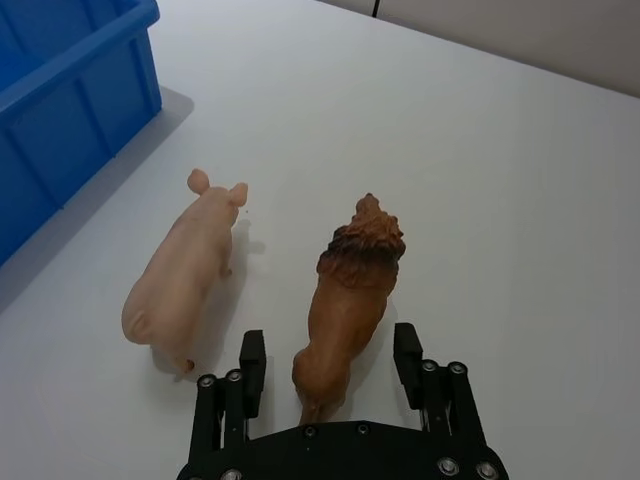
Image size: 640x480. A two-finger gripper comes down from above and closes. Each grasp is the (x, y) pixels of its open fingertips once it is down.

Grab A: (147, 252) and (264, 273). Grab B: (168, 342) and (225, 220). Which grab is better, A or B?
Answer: A

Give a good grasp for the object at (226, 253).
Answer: [[134, 252], [268, 297]]

